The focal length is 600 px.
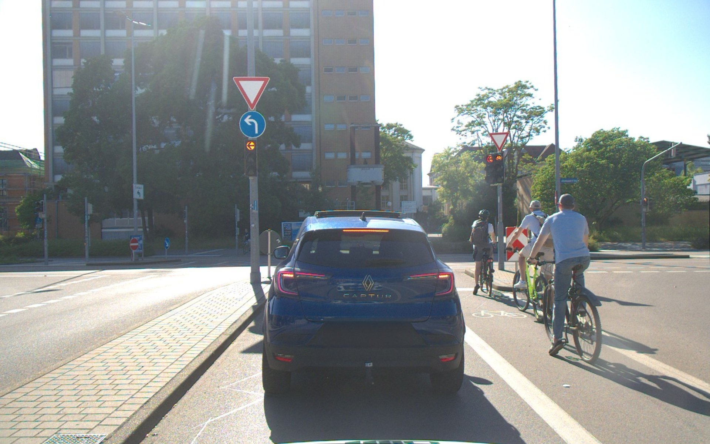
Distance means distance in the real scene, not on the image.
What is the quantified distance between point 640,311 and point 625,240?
3695 cm

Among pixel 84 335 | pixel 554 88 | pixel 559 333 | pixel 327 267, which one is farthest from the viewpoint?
pixel 554 88

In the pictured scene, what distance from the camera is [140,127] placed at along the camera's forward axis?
50.0 m

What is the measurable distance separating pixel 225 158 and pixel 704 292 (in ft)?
143

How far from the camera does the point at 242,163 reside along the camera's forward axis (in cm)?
6445

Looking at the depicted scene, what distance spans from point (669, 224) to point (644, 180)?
699 centimetres

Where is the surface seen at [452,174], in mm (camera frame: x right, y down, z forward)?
(11729, -5302, 76278)

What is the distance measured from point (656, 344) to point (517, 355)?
6.71 ft

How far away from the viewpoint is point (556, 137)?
2560 cm

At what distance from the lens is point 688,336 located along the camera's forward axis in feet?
26.8

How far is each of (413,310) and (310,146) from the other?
75843 millimetres

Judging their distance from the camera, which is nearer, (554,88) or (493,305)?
(493,305)

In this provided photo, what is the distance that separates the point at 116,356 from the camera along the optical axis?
636 cm

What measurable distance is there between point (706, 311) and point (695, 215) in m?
53.0

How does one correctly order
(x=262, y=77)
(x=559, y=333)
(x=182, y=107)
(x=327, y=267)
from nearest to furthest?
(x=327, y=267), (x=559, y=333), (x=262, y=77), (x=182, y=107)

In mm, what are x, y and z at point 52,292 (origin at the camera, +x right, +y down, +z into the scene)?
(-7602, 1736, 14738)

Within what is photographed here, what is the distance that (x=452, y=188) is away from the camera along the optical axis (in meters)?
76.9

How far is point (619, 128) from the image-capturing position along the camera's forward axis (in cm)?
4773

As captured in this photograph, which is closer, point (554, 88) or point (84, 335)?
point (84, 335)

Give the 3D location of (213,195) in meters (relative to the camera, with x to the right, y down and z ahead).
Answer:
(-12.42, -1.80, 50.49)

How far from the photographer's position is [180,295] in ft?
42.2

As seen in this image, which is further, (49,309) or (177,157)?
(177,157)

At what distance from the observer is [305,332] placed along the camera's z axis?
4.80 m
